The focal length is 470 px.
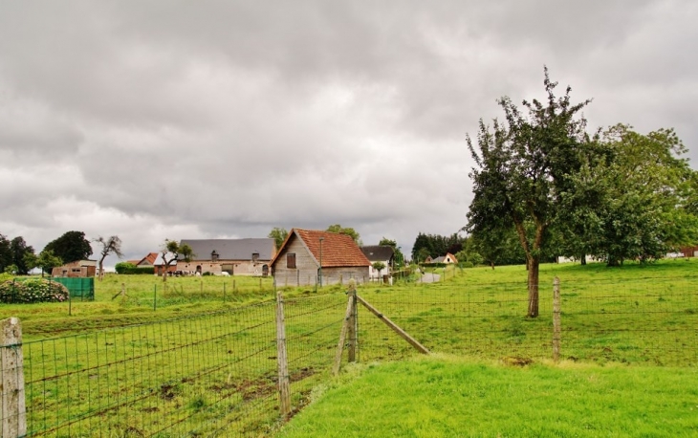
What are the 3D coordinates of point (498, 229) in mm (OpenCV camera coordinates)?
(6616, 486, 20594)

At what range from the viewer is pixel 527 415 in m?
6.34

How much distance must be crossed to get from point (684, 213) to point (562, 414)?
131 ft

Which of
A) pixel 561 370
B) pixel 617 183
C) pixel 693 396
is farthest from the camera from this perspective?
pixel 617 183

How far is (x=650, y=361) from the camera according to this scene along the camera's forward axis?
10.5 meters

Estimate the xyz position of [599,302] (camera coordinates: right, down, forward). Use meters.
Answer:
(11.46, 3.82, 21.27)

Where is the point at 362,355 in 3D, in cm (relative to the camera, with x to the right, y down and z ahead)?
(37, 363, 1241)

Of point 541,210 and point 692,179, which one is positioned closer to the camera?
point 541,210

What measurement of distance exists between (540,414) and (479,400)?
100 cm

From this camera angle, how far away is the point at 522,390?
7430 mm

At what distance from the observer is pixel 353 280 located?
10789 mm

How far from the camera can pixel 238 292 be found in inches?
1205

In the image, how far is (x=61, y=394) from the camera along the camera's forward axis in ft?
31.4

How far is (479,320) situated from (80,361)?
1349 centimetres

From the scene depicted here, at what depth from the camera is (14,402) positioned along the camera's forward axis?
3.87 metres

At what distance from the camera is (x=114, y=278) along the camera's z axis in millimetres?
58719

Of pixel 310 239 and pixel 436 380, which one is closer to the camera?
pixel 436 380

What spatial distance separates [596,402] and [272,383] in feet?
20.1

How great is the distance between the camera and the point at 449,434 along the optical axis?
585cm

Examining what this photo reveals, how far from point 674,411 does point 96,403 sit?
9667mm

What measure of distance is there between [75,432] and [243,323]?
1217 centimetres

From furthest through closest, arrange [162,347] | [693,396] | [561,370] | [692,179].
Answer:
[692,179] → [162,347] → [561,370] → [693,396]
